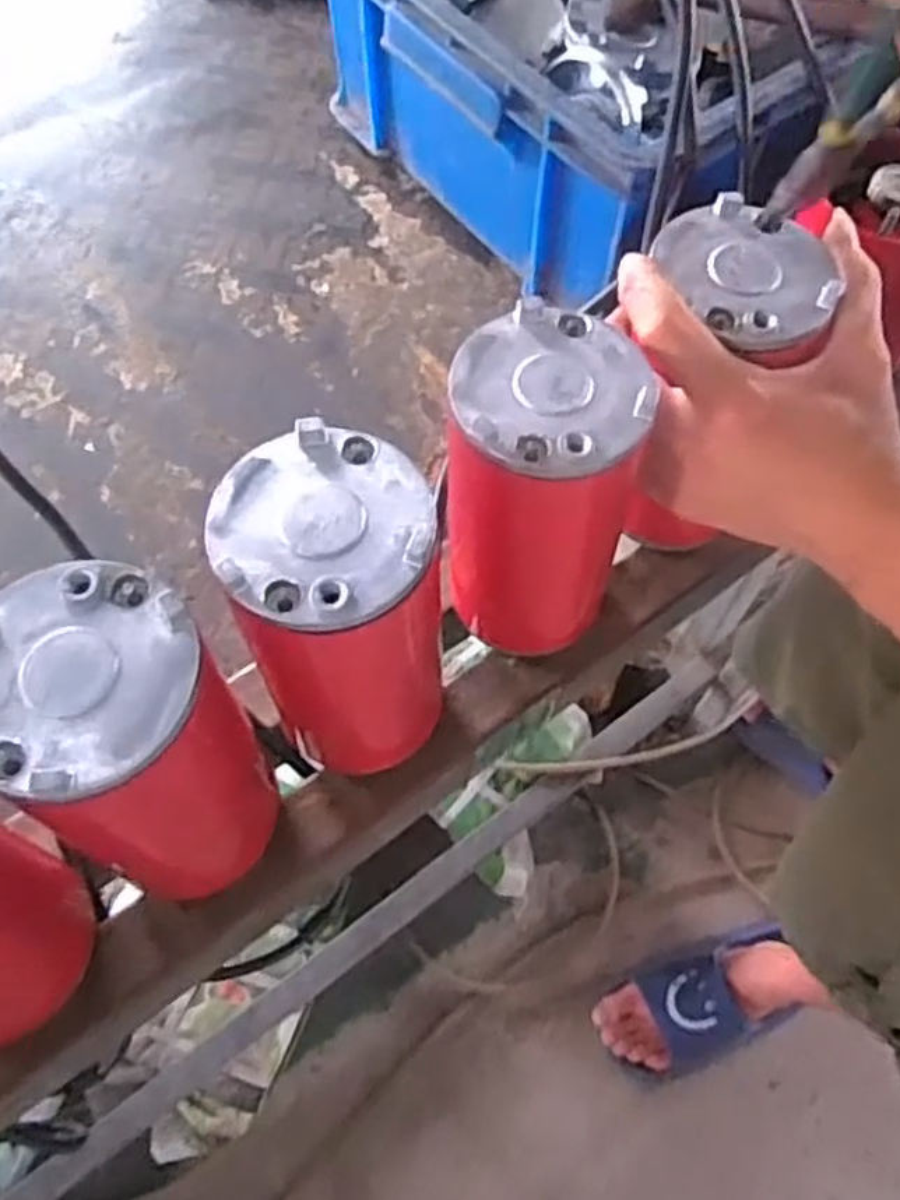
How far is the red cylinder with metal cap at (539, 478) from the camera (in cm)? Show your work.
Edge pixels: (577, 312), (487, 646)
Real size ≈ 15.4 cm
Size in the image = √((577 − 487)² + (646 − 312)²) = 346 px
Focal length ≈ 950 px
Depth = focal length × real size / size in the image = 950 × 15.4 / 346 = 42.3 cm
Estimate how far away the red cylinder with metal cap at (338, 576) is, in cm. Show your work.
Edge pixels: (276, 436), (420, 748)
Real size ≈ 14.3 cm
Size in the image = √((420 − 276)² + (748 − 436)²) = 344 px
Depth = focal length × real size / size in the image = 950 × 14.3 / 344 = 39.5 cm
